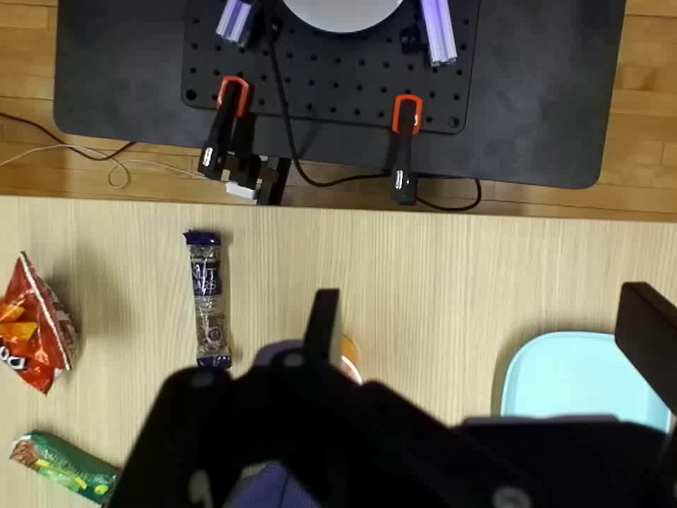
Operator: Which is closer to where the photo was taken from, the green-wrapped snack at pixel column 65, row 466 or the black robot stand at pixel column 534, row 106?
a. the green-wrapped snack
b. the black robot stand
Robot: b. the black robot stand
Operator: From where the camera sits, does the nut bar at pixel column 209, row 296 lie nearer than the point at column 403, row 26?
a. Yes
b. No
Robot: b. No
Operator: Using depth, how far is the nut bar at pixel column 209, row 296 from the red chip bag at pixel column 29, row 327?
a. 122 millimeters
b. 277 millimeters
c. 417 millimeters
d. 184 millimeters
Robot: d. 184 millimeters
